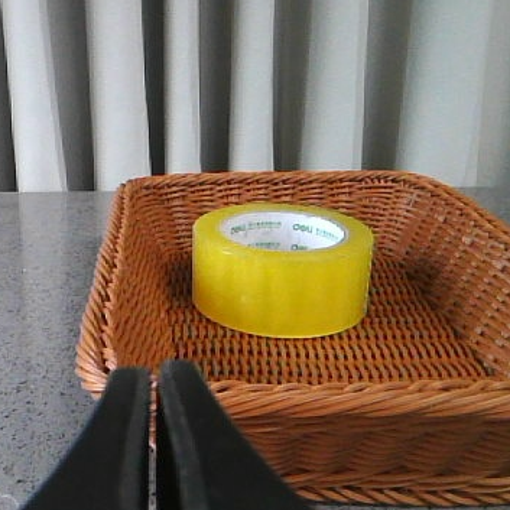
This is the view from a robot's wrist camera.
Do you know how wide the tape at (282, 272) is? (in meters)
0.11 m
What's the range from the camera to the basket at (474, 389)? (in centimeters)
26 cm
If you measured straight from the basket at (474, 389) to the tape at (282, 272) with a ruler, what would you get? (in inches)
6 in
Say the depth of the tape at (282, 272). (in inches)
16 in
